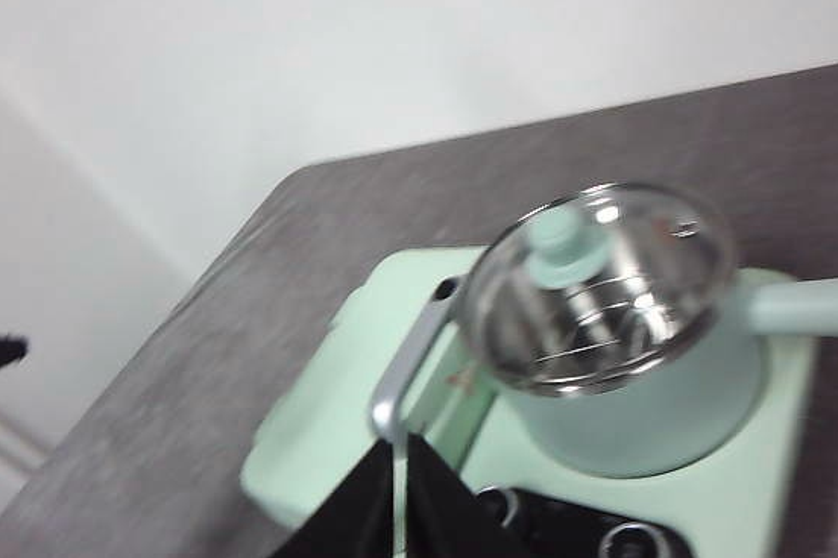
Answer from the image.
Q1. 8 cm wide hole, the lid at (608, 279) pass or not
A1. no

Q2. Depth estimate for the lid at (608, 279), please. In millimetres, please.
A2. 382 mm

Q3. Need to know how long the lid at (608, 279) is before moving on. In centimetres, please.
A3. 15.2 cm

